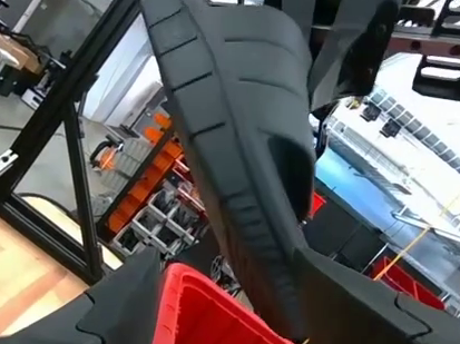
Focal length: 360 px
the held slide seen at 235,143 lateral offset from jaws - right by 0.004 m
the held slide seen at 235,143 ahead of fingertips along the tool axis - 0.021 m
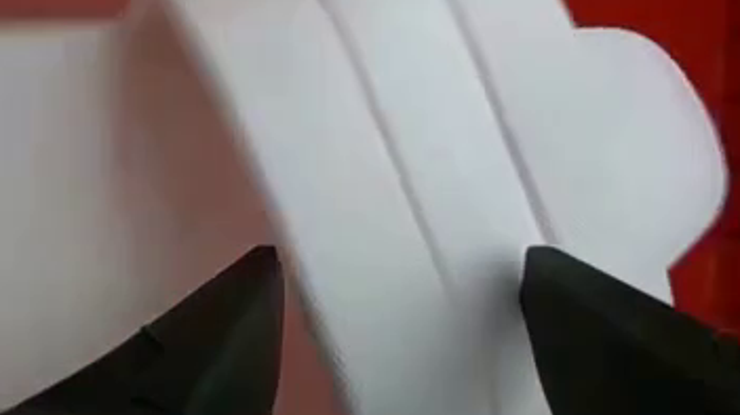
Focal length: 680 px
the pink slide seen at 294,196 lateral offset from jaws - left by 0.017 m
